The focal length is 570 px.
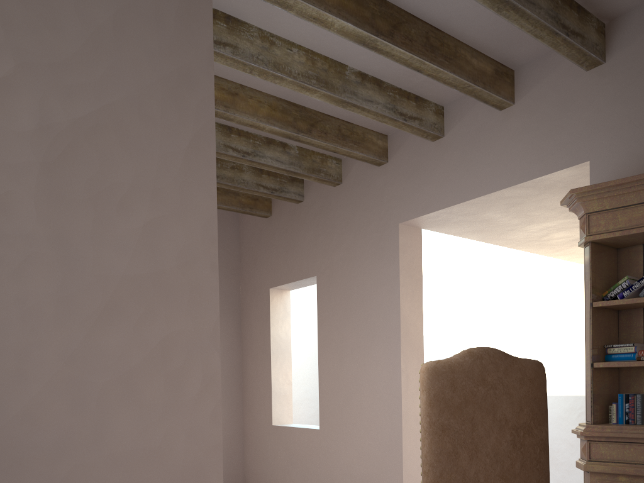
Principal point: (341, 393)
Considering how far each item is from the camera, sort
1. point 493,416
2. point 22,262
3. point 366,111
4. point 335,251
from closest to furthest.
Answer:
point 22,262 < point 493,416 < point 366,111 < point 335,251

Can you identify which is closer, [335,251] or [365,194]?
[365,194]

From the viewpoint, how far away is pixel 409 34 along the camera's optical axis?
277 cm

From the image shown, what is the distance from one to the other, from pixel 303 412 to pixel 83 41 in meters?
8.47

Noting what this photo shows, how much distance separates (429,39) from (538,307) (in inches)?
163

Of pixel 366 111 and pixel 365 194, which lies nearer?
pixel 366 111

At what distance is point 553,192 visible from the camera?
3.47 metres

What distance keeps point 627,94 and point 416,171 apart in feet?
4.73

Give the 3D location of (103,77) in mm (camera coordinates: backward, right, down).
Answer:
(-717, -299, -398)

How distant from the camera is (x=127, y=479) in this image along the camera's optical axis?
737 mm

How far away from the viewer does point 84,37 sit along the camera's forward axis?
70cm

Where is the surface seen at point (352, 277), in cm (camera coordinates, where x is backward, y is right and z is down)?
(-451, 9, -92)

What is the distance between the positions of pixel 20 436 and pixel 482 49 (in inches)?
130

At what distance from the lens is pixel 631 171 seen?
2.81 meters

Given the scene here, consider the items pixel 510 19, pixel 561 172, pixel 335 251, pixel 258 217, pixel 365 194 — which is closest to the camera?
pixel 510 19

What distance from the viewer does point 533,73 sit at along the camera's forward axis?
322 centimetres

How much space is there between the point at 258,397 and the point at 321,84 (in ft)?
10.5

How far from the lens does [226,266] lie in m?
5.83

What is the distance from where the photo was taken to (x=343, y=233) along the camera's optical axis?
4.58 metres

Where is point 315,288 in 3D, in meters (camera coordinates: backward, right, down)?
(-9.28, -0.42, -1.71)

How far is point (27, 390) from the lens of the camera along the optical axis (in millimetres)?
665

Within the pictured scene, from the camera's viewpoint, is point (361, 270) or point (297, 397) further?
point (297, 397)

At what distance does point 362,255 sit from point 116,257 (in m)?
3.81
